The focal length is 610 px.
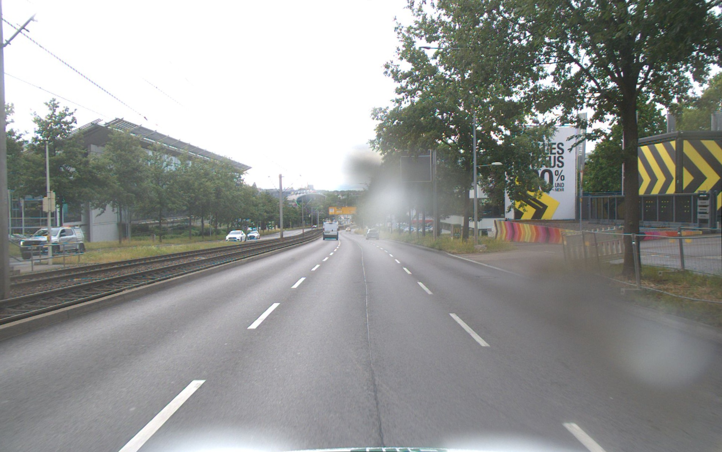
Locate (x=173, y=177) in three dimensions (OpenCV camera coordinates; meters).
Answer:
(-24.27, -5.35, 76.07)

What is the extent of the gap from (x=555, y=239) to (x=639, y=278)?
76.8 ft

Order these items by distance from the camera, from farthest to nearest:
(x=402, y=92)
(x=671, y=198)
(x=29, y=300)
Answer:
1. (x=402, y=92)
2. (x=671, y=198)
3. (x=29, y=300)

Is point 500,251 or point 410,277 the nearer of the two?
point 410,277

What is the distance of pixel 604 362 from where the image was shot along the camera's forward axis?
699 centimetres

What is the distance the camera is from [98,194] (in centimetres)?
5109

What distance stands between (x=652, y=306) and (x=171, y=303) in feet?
29.0

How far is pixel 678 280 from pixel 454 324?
734 cm

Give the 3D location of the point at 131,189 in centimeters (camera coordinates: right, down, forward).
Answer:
(-2474, -328, 6386)

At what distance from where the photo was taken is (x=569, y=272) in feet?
54.3

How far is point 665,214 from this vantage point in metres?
36.7

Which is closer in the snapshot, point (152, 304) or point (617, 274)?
point (152, 304)

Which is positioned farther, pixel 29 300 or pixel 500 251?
pixel 500 251

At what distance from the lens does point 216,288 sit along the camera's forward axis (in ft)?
48.2

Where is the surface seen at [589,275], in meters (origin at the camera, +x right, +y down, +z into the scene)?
(5.77, 1.33, 15.75)

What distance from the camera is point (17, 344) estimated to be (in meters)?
7.71

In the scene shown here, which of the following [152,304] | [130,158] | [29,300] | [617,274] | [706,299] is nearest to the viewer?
[706,299]

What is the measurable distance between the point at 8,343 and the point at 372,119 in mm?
29818

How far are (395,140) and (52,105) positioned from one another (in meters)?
31.1

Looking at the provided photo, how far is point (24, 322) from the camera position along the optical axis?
1009 centimetres

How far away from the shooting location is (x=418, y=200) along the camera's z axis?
202ft

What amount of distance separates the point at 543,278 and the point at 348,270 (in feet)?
21.8

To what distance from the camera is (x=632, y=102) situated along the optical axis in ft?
48.9
